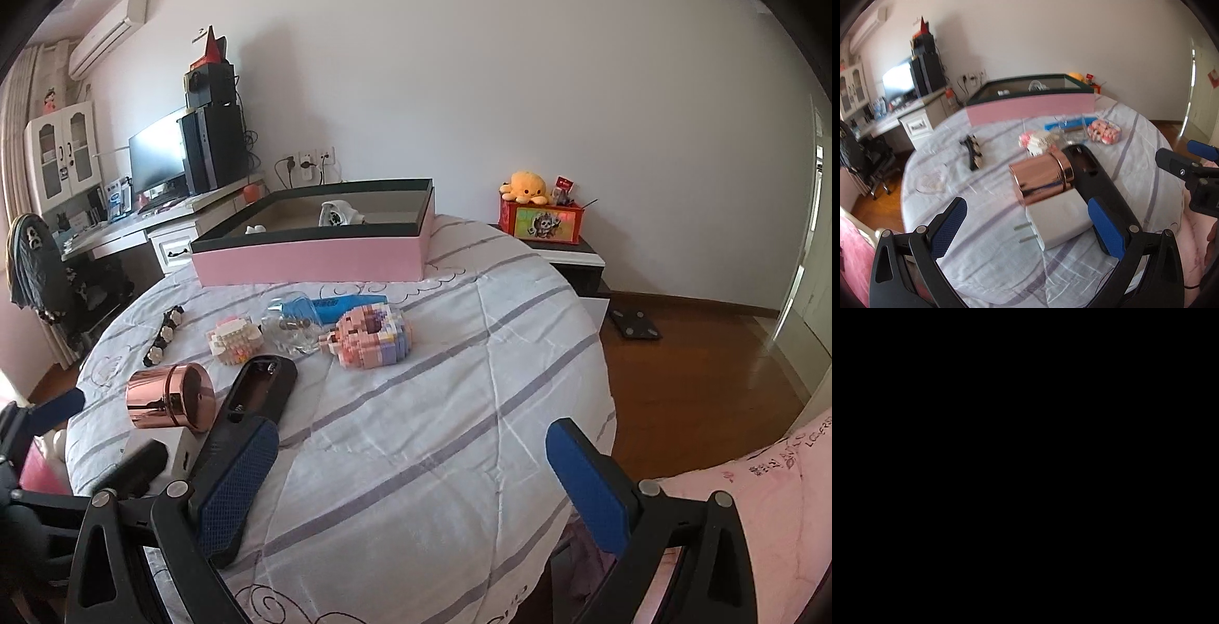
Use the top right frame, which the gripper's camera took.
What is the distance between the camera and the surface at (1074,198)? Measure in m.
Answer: The z-distance from the camera to the surface at (1074,198) is 0.12 meters.
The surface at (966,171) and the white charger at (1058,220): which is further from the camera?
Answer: In terms of distance to the camera, between the surface at (966,171) and the white charger at (1058,220) the larger belongs to the surface at (966,171).
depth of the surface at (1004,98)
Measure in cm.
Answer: The surface at (1004,98) lies at roughly 27 centimeters from the camera.
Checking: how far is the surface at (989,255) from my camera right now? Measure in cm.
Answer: In camera coordinates, the surface at (989,255) has a depth of 10 centimeters.
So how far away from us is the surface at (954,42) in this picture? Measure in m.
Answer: Seen from the camera, the surface at (954,42) lies at a depth of 0.94 meters.
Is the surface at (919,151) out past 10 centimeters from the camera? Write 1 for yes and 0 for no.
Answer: 1
